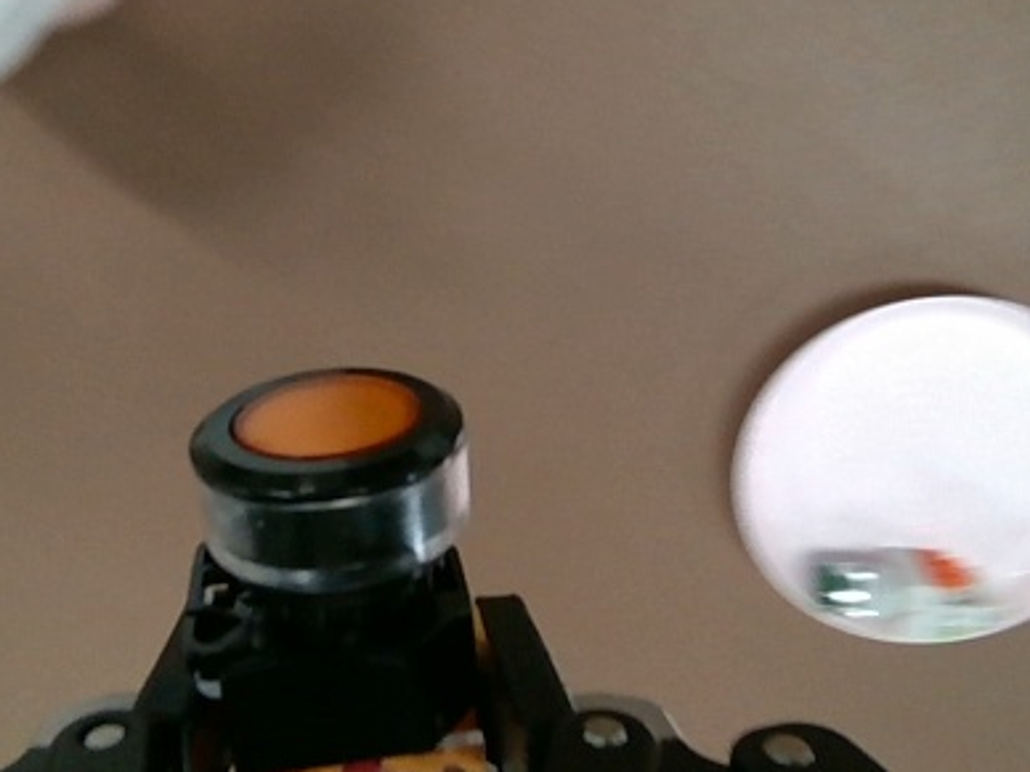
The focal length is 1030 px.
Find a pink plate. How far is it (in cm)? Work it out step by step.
Pixel: (954, 399)
Edge pixels: (937, 295), (937, 643)
Size in pixels = 643 - 295 = 348 px
Actual size ≈ 17.4 cm
Depth = focal length · actual size / size in pixels = 1030 · 17.4 / 348 = 51.5 cm
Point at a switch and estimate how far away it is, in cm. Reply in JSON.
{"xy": [330, 484], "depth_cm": 11.7}
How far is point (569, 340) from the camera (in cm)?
52.2
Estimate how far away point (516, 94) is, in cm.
49.6
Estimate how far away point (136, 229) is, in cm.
53.2
